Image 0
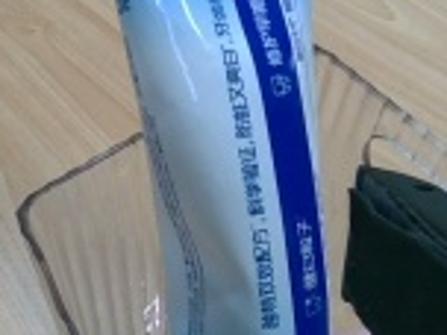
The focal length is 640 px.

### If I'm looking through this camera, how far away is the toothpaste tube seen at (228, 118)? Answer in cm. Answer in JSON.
{"result_cm": 13.5}

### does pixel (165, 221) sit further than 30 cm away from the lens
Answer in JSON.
{"result": false}

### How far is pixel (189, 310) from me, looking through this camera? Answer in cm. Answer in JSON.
{"result_cm": 15.7}

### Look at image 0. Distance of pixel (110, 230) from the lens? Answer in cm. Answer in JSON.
{"result_cm": 17.3}

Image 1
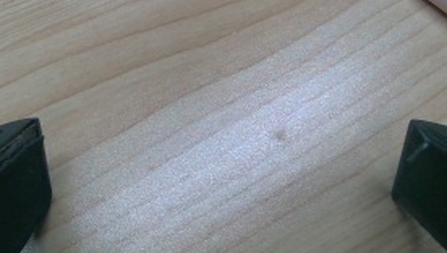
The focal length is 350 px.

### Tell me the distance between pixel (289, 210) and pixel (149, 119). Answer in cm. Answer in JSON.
{"result_cm": 4.8}

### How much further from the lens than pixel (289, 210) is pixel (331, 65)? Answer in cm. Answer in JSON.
{"result_cm": 2.1}

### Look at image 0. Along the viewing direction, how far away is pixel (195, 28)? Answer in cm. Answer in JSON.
{"result_cm": 13.2}

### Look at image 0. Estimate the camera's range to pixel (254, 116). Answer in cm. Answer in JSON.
{"result_cm": 13.6}

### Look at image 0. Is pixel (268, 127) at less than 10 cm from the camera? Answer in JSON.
{"result": false}

